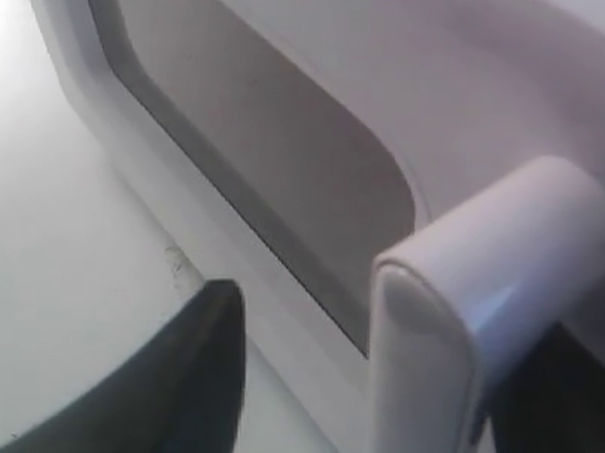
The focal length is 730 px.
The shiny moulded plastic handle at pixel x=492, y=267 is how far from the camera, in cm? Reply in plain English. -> In camera coordinates, the shiny moulded plastic handle at pixel x=492, y=267 has a depth of 8.7 centimeters.
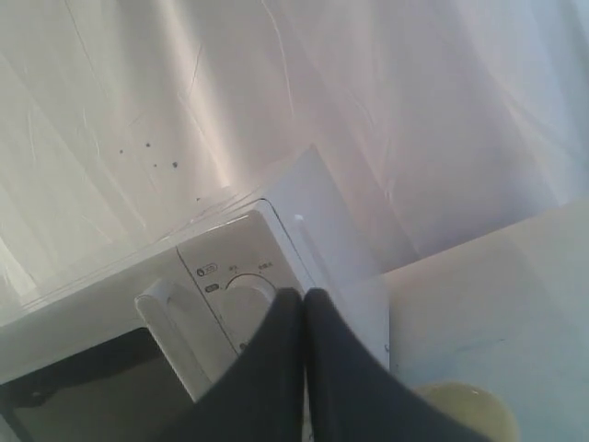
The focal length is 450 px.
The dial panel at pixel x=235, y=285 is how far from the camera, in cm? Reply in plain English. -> In camera coordinates, the dial panel at pixel x=235, y=285 has a depth of 37.1 centimeters.
